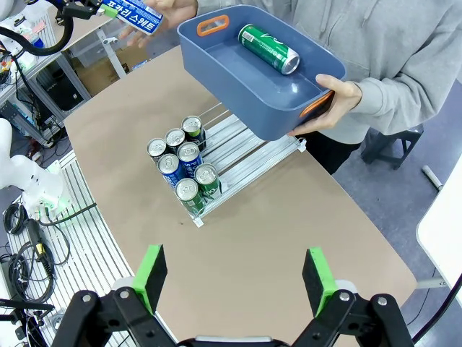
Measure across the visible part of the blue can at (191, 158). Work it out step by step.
Real size ≈ 4.5 cm
Edge pixels: (182, 163), (200, 155)
Size in pixels = √((200 − 182)² + (163 − 155)²) = 20 px
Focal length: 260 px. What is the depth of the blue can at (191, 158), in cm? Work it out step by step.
Distance = focal length × real size ÷ size in pixels = 260 × 4.5 ÷ 20 = 58.5 cm
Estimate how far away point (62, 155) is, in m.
1.819
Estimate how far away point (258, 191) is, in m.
0.696
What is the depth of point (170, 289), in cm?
61.0
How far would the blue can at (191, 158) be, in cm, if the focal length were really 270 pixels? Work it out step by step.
Distance = focal length × real size ÷ size in pixels = 270 × 4.5 ÷ 20 = 60.8 cm
